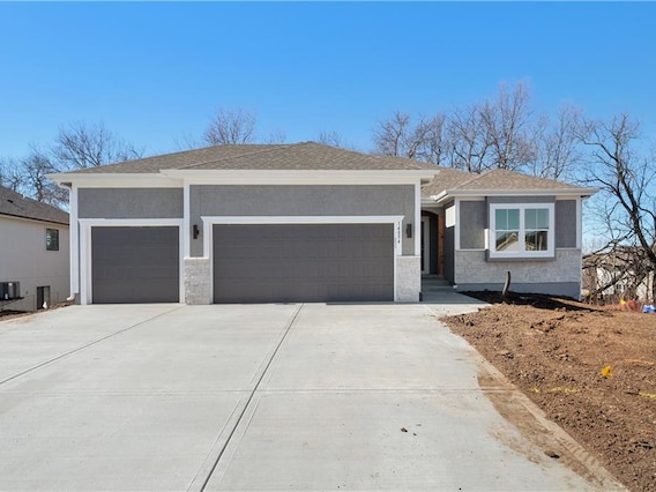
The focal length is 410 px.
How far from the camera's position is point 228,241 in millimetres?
11425

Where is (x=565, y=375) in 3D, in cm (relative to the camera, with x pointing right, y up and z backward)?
(292, -160, -501)

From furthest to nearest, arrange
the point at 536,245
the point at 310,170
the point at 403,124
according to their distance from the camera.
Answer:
the point at 403,124 > the point at 536,245 > the point at 310,170

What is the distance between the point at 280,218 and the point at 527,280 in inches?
338

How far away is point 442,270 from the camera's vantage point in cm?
1560

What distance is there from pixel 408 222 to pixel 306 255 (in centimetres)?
296

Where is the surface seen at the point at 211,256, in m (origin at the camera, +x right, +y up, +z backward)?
(-3.19, -0.30, -11.37)

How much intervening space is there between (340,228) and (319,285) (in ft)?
5.62

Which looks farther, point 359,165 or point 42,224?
point 42,224

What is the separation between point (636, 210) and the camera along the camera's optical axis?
18.6 metres

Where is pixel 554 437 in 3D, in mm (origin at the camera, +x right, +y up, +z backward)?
(1976, -1663, -3540)

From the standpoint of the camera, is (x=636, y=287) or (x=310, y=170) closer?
(x=310, y=170)

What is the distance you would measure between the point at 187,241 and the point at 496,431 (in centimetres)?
940

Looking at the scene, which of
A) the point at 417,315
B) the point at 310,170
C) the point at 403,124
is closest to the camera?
the point at 417,315

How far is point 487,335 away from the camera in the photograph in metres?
7.20

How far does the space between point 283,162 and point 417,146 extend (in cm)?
2163

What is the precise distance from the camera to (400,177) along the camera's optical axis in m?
11.2

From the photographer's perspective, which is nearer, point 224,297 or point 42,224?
point 224,297

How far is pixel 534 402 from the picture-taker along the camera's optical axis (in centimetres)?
430

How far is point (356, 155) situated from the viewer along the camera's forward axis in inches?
488

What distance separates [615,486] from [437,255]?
45.4ft

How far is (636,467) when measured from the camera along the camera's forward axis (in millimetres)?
2985

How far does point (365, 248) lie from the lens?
11.4 metres
